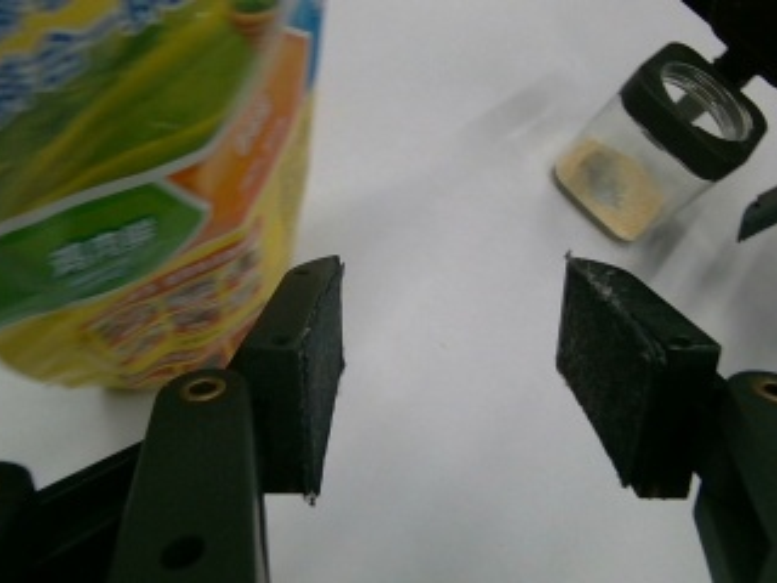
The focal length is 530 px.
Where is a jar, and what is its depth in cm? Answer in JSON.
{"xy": [678, 129], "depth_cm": 26.2}
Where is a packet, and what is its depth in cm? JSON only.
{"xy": [98, 120], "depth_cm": 8.6}
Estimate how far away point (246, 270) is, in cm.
14.8
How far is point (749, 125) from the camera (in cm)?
28.4
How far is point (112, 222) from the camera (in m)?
0.102
